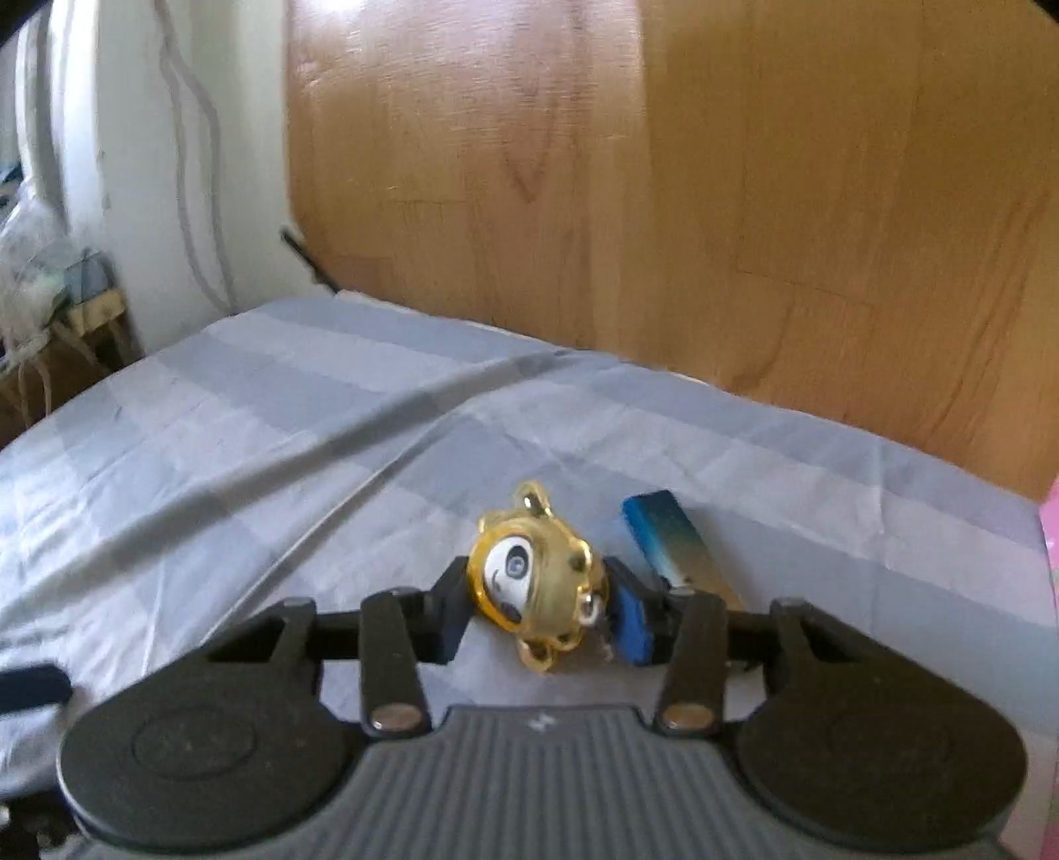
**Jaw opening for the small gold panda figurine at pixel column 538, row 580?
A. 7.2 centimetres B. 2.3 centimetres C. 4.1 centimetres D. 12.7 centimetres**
C. 4.1 centimetres

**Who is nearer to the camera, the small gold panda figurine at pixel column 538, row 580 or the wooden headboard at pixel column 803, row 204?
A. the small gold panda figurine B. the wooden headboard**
A. the small gold panda figurine

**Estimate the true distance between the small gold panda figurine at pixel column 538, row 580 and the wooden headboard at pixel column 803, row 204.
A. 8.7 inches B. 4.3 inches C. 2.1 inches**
A. 8.7 inches

